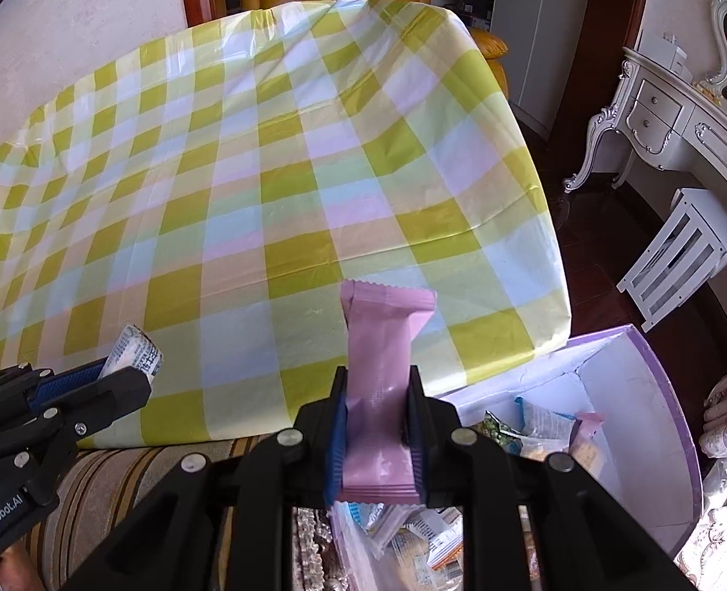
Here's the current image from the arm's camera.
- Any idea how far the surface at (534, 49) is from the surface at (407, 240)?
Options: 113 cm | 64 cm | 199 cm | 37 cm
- 199 cm
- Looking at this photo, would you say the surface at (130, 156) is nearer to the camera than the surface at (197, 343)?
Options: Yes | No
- No
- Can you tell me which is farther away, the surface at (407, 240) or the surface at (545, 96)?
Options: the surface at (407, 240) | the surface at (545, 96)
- the surface at (545, 96)
